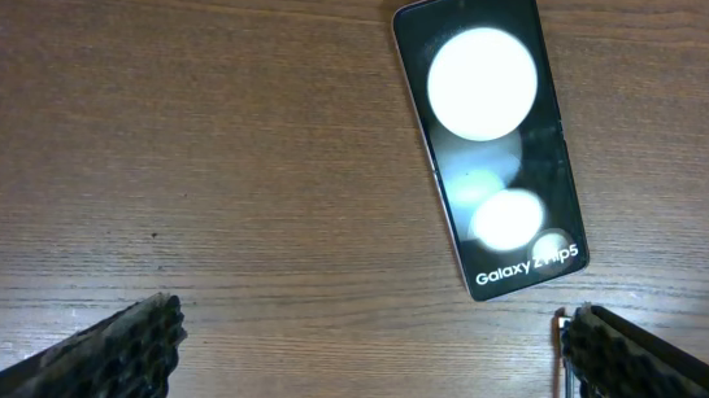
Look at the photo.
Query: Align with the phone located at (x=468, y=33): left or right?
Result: Right
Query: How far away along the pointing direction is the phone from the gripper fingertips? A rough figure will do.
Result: About 15 cm
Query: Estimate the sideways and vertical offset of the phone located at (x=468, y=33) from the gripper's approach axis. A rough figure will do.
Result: Right: 4 cm, up: 4 cm
